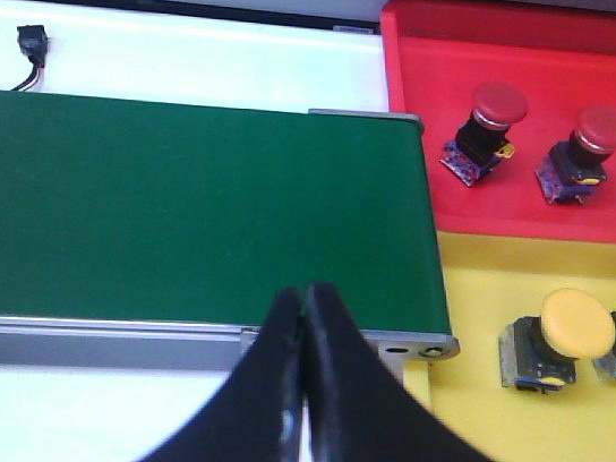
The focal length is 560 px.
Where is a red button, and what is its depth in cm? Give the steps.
Position in the image: (501, 102)
Edges: (475, 103), (527, 103)
Span in pixels = 527 - 475 = 52 px
Real span ≈ 3.5 cm
Depth = focal length × real span / span in pixels = 560 × 3.5 / 52 = 37.7 cm
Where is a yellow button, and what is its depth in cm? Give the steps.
Position in the image: (579, 328)
Edges: (541, 323), (613, 323)
Span in pixels = 613 - 541 = 72 px
Real span ≈ 3.7 cm
Depth = focal length × real span / span in pixels = 560 × 3.7 / 72 = 28.8 cm
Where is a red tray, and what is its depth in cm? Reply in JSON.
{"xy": [571, 59], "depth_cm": 53.5}
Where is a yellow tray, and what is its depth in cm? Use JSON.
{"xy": [501, 277], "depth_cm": 38.6}
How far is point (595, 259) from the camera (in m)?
0.384
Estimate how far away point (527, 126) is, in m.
0.479
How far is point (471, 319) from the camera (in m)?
0.366
